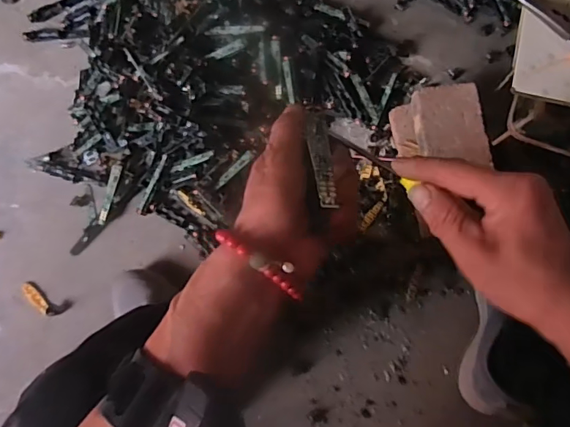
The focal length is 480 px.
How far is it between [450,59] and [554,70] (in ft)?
1.683

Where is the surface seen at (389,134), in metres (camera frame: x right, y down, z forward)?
(0.178, -0.135, 0.786)

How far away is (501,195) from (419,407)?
1.892ft

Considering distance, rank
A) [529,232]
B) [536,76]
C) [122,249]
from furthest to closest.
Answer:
[122,249] → [536,76] → [529,232]

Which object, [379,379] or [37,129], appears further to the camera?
[37,129]

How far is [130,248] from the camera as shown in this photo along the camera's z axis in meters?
0.816

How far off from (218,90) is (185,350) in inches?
22.36

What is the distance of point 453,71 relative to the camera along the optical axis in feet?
2.590

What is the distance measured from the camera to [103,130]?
0.797 meters

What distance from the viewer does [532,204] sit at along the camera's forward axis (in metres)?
0.256

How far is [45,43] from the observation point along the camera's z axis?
33.32 inches

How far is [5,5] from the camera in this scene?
2.825 feet

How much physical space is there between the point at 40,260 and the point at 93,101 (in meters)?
0.270

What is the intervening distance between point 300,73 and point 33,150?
1.543 ft

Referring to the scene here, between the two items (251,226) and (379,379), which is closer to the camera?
(251,226)

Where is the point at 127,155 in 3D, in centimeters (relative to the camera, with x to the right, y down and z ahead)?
(-24.6, -9.7, 78.6)

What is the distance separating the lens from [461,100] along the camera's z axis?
2.297 ft

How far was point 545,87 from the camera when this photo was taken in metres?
0.351

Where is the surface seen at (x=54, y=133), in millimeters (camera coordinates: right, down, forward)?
(-384, -140, 846)

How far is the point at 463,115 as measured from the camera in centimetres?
70.0

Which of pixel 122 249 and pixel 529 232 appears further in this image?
pixel 122 249

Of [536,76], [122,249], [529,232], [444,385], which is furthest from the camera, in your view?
[122,249]

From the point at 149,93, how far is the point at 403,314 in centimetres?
53.3
